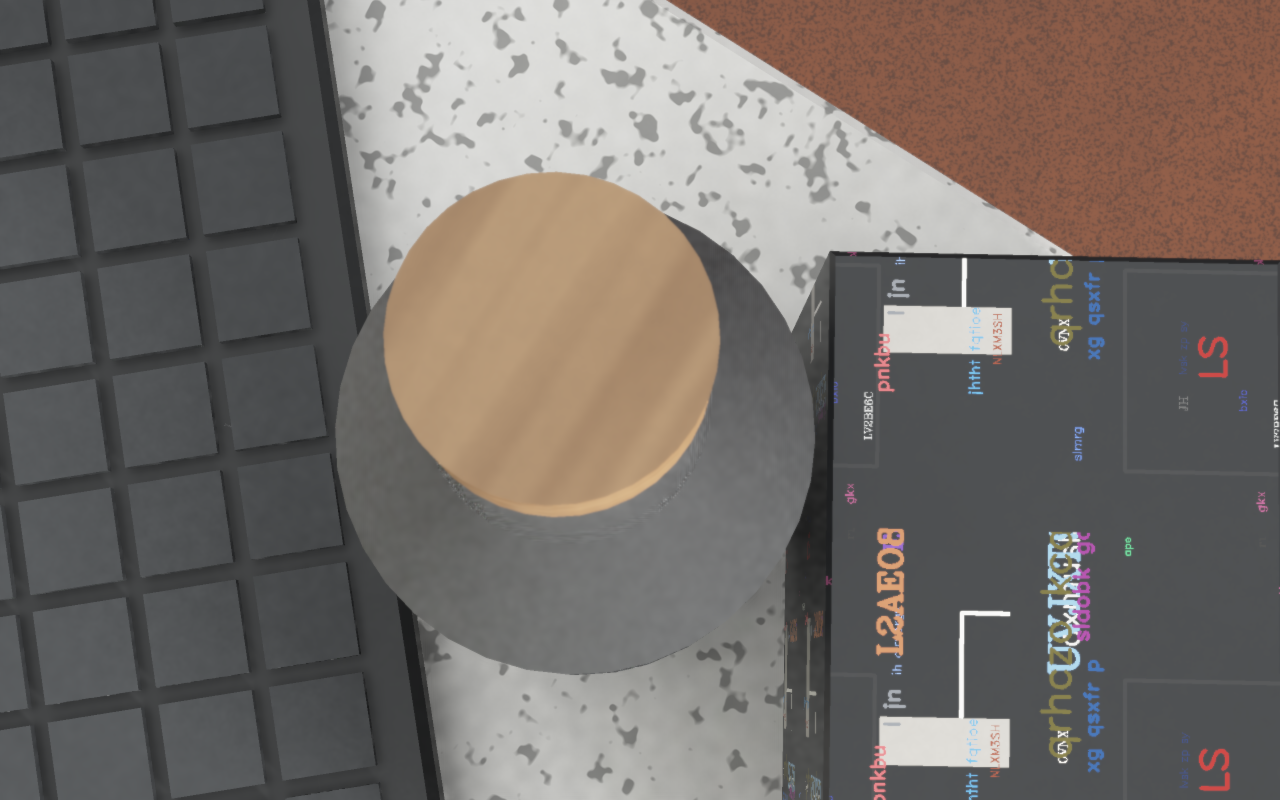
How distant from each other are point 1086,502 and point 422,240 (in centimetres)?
15.6

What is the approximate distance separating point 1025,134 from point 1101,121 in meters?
0.036

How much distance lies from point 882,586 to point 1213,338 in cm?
5.8

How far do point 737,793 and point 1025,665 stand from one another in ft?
0.353

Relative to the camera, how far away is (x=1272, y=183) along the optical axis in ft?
3.936

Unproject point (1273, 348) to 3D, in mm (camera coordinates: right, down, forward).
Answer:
(89, -7, 363)

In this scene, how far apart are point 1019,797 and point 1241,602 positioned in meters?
0.041

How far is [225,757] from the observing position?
0.438 metres

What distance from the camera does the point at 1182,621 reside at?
1.177 ft

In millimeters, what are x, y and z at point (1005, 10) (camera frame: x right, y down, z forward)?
(171, -182, 1208)

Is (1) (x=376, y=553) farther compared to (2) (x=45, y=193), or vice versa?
(2) (x=45, y=193)

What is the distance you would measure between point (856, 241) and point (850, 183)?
1.1 cm

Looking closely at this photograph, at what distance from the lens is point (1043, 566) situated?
14.16 inches

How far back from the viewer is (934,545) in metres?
0.360

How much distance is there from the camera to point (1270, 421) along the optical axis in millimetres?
362

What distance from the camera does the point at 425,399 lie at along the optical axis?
0.229 metres

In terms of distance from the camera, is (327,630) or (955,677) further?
(327,630)

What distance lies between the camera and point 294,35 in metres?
0.454

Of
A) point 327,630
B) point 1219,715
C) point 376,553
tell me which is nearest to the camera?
point 376,553

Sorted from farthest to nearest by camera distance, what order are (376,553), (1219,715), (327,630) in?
(327,630), (1219,715), (376,553)

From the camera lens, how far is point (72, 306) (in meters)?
0.446

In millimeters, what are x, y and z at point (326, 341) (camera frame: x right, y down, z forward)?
(-55, -10, 448)

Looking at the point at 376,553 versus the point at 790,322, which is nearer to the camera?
the point at 376,553
